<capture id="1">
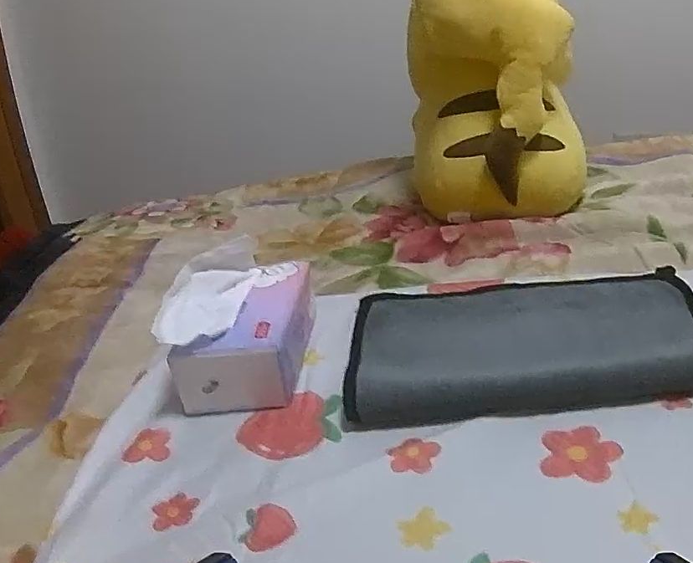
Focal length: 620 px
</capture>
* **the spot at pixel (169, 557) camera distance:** 35 centimetres
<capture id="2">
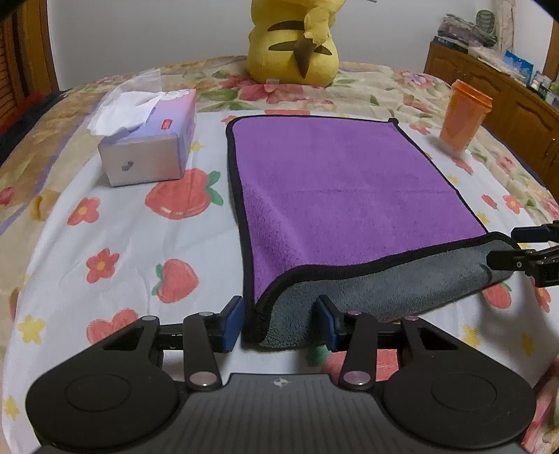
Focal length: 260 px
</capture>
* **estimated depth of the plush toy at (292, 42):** 47 centimetres
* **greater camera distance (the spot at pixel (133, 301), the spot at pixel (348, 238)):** the spot at pixel (348, 238)
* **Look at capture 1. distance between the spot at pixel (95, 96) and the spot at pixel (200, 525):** 176 centimetres
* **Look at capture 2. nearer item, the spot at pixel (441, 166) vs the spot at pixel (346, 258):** the spot at pixel (346, 258)
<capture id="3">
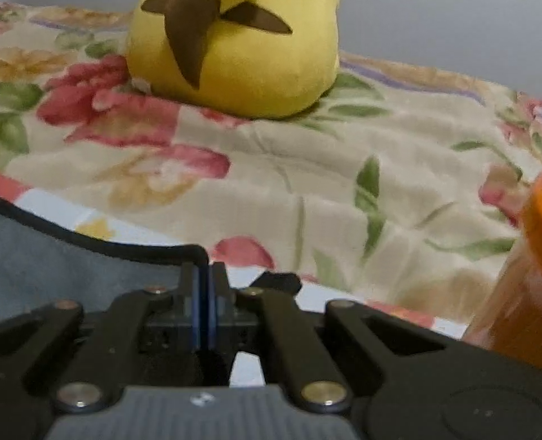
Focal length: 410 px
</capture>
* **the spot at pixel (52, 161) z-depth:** 31 centimetres
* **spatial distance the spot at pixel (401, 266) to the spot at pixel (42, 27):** 67 centimetres
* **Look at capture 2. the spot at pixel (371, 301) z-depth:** 16 centimetres
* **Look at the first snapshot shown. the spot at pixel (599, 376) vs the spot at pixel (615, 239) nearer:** the spot at pixel (599, 376)
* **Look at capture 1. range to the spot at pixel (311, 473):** 40 centimetres
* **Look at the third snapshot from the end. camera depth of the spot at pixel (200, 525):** 37 centimetres
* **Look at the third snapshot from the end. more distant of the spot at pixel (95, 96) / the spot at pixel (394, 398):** the spot at pixel (95, 96)
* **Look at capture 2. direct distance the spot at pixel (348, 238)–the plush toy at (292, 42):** 52 centimetres
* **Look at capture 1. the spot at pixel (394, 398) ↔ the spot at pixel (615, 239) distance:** 43 centimetres
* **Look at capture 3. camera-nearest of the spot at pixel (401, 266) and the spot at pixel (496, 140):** the spot at pixel (401, 266)
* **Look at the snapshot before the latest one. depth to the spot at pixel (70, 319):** 15 centimetres
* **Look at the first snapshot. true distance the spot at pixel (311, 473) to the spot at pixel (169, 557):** 11 centimetres
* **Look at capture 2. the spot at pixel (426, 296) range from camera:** 17 centimetres
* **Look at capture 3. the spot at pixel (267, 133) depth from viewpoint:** 39 centimetres
